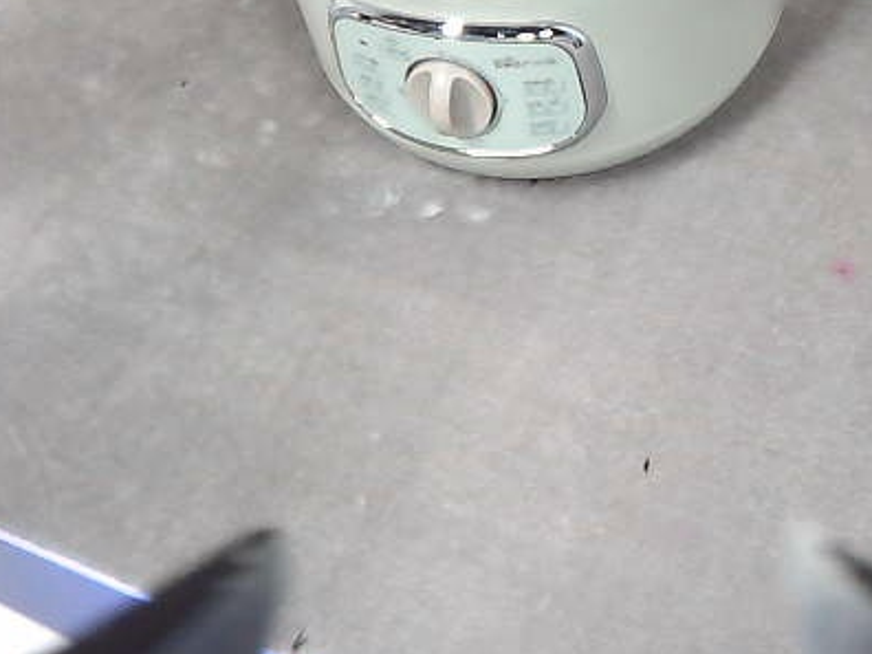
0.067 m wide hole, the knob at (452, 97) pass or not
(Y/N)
Y.
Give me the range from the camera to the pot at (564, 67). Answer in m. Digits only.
0.408
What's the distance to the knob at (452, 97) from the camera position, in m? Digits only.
0.419
